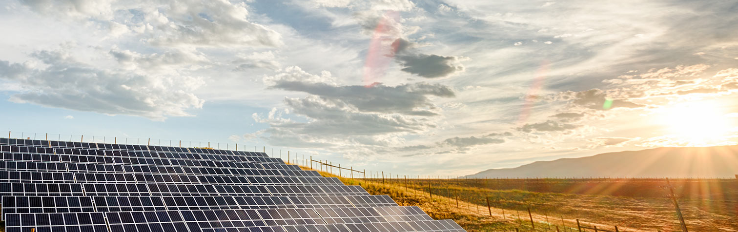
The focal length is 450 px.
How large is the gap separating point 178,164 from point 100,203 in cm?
1760

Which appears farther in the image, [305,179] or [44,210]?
[305,179]

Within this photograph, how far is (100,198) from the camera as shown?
1504 inches

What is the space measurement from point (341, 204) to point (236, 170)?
17.2 meters

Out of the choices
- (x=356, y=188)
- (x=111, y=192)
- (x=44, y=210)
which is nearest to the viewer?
(x=44, y=210)

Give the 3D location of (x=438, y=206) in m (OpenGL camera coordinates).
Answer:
(9.43, -12.21, -59.02)

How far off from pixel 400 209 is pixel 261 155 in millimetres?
29227

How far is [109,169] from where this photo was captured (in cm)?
4748

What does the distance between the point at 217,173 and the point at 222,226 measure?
1929cm

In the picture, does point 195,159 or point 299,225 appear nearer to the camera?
point 299,225

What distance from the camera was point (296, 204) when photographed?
1710 inches

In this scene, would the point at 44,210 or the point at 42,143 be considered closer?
the point at 44,210

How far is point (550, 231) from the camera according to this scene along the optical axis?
4839 cm

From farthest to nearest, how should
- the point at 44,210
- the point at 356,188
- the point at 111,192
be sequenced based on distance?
1. the point at 356,188
2. the point at 111,192
3. the point at 44,210

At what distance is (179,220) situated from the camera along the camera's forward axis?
1410 inches

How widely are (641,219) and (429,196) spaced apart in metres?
31.4

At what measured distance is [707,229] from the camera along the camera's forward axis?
53243 mm

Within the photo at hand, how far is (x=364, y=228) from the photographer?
125 feet

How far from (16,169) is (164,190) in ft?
43.2

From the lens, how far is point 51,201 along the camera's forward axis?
35.6 m

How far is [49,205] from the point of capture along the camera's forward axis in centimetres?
3483

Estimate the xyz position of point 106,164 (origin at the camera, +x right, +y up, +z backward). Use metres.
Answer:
(-27.41, -5.13, -49.59)

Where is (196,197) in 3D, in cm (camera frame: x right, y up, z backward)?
(-1543, -741, -4189)
